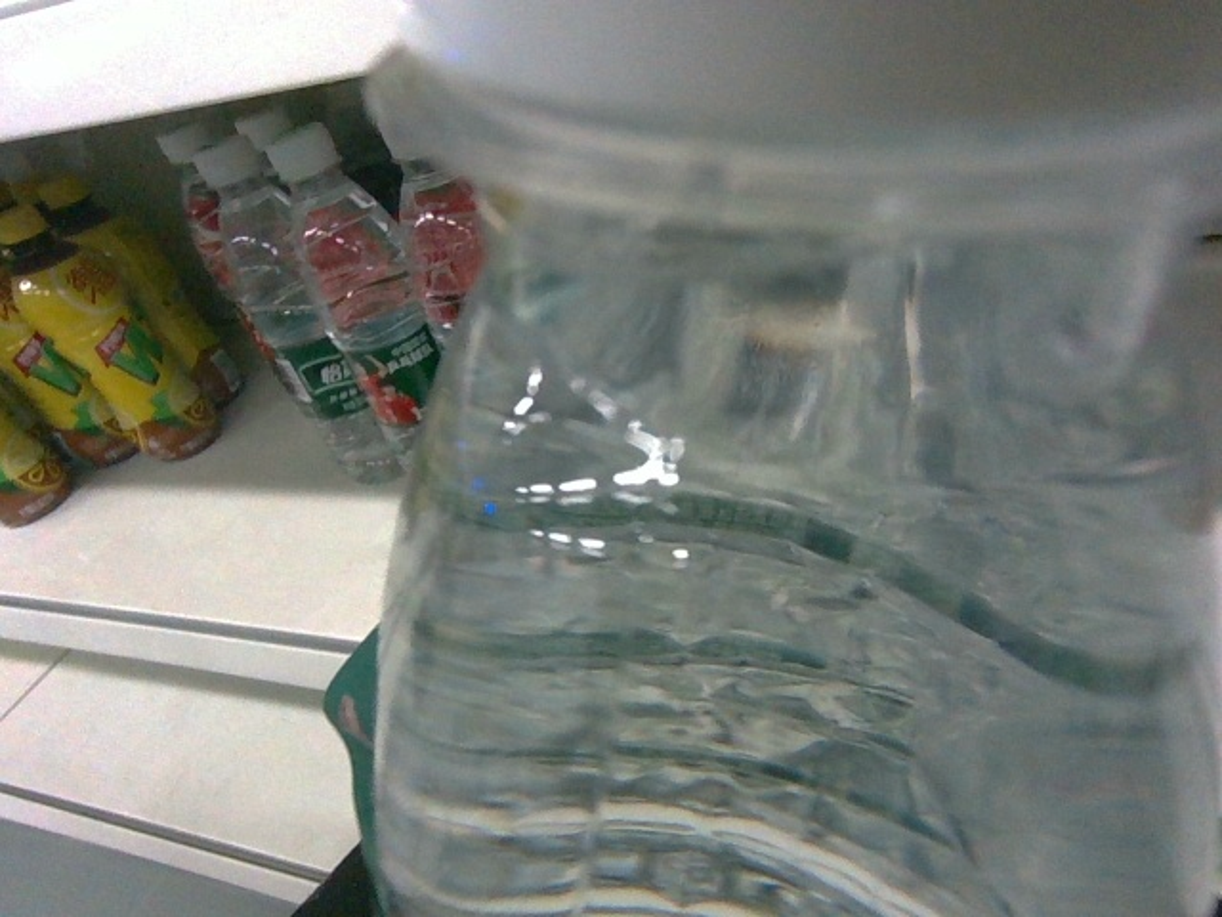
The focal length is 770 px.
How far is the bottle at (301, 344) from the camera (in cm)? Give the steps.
True span ≈ 21.9 cm
Edge pixels: (219, 146), (358, 479)
Apparent span = sqrt((358 - 219)^2 + (479 - 146)^2) = 361 px
Distance from the camera = focal length * true span / apparent span = 770 * 21.9 / 361 = 46.7 cm
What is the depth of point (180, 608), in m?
0.489
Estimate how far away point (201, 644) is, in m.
0.474
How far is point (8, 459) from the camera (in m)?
0.578
